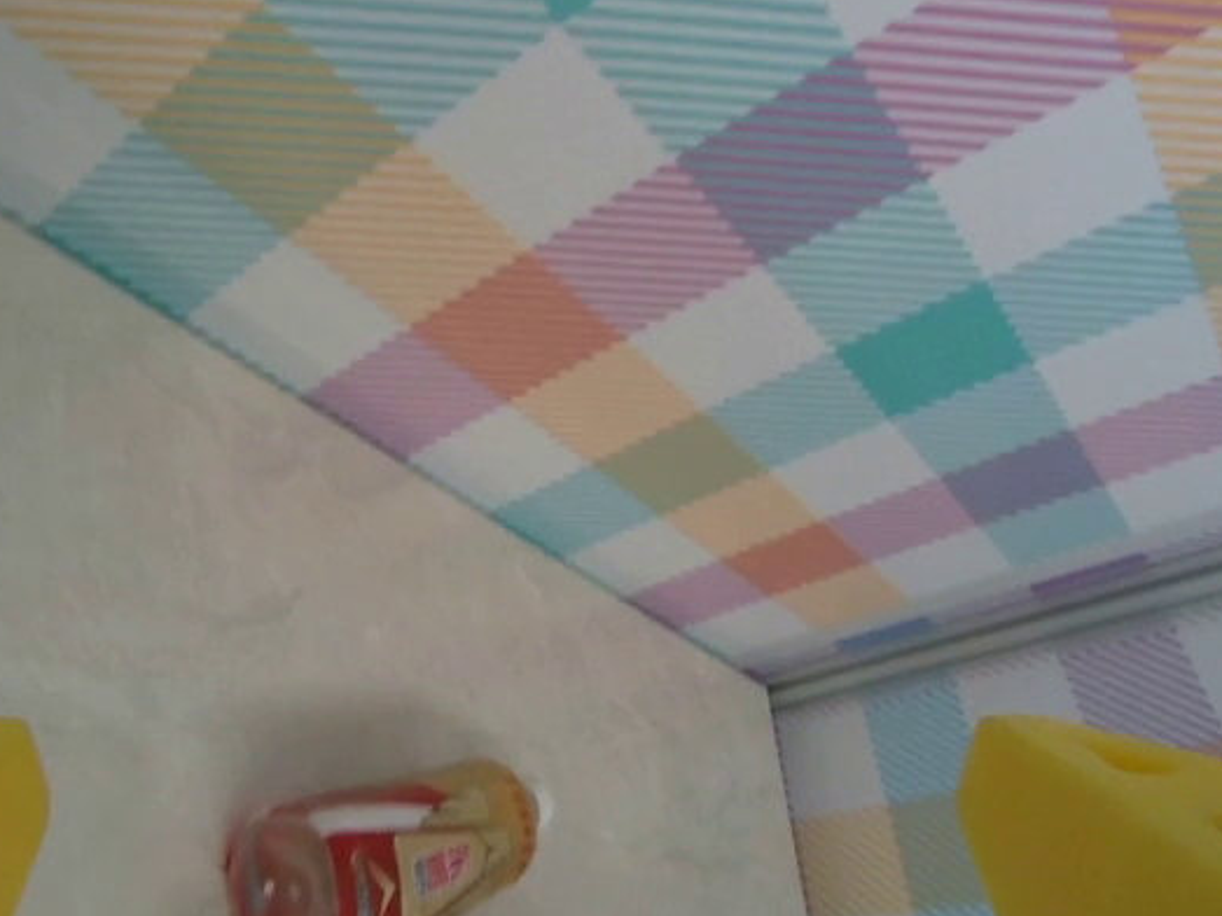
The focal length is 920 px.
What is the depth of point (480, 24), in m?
0.378
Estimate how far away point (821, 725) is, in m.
0.888
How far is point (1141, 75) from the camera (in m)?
0.396
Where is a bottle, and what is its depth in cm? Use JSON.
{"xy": [344, 877], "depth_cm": 35.2}
